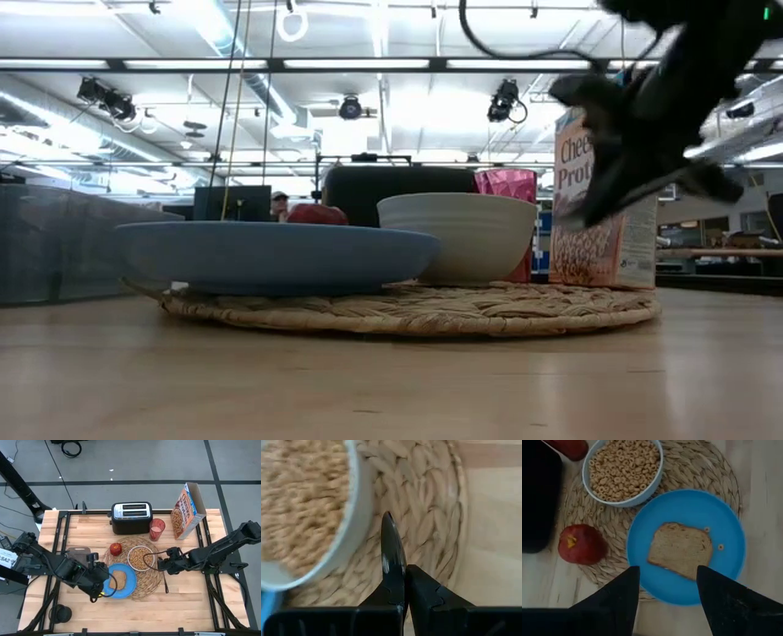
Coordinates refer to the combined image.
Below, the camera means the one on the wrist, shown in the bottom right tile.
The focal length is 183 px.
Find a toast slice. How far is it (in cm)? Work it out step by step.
Location: (681, 548)
Edge pixels: (652, 540), (709, 559)
Size in pixels = sqrt((709 - 652)^2 + (559 - 540)^2) = 60 px
Physical size ≈ 10.7 cm
Depth = focal length * physical size / size in pixels = 183 * 10.7 / 60 = 32.6 cm
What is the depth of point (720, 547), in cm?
31.7
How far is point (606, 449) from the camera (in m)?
0.337
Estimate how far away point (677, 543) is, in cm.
32.9
